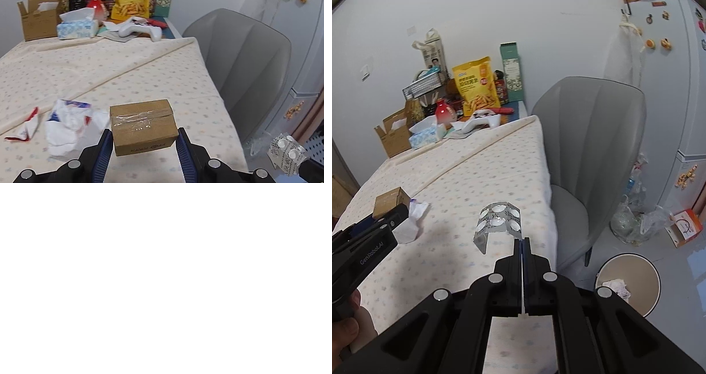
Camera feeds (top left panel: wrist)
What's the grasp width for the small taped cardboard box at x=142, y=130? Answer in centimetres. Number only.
4.4
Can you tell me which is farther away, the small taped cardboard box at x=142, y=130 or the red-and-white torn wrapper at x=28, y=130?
red-and-white torn wrapper
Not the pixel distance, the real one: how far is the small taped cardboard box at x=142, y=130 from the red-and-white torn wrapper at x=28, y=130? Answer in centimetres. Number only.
22.8
